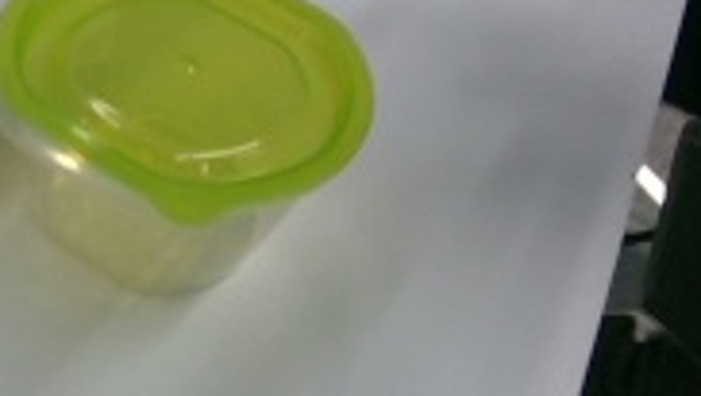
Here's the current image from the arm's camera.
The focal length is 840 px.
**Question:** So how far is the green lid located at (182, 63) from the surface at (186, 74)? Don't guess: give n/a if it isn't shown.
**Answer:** Approx. 0.5 centimetres.

